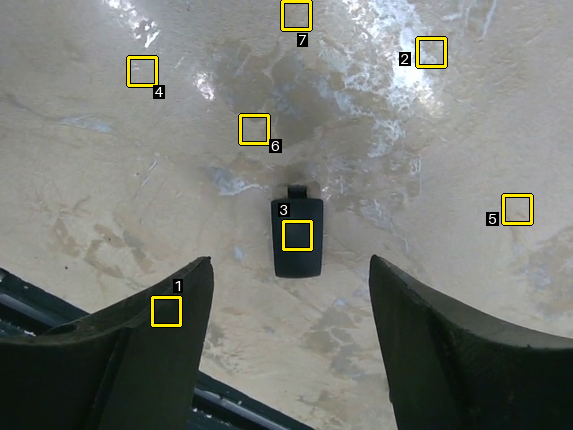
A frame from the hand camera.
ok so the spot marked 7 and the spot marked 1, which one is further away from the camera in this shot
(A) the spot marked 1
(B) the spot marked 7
(B) the spot marked 7
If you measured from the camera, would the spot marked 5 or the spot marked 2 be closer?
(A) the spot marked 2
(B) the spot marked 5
(A) the spot marked 2
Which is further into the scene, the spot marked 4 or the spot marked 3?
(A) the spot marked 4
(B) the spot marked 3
(B) the spot marked 3
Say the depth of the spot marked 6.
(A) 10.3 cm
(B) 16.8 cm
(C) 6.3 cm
(B) 16.8 cm
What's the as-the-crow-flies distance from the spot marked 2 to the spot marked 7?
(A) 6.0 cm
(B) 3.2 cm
(A) 6.0 cm
